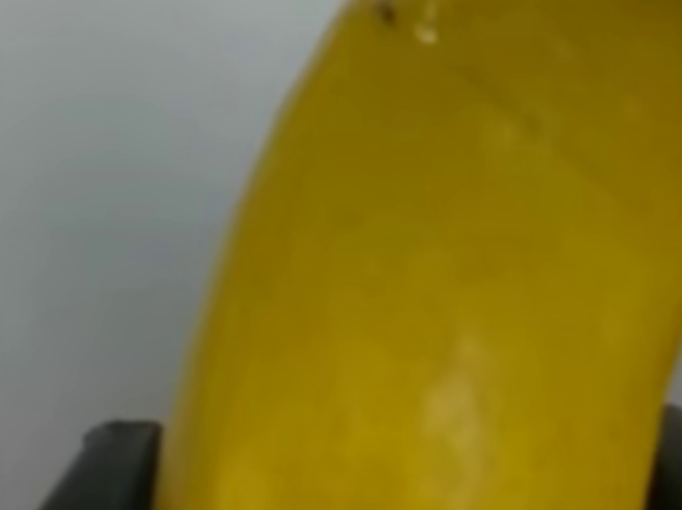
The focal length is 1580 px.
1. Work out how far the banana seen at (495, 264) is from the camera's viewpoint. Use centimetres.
8.6cm from the camera.
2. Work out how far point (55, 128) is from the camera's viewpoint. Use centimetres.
33.1cm from the camera.
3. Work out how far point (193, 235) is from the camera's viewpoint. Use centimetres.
32.8cm from the camera.
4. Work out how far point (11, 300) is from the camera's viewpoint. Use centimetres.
33.3cm from the camera.
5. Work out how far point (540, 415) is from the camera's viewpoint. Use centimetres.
8.7cm from the camera.
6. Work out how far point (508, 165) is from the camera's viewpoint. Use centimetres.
8.6cm from the camera.
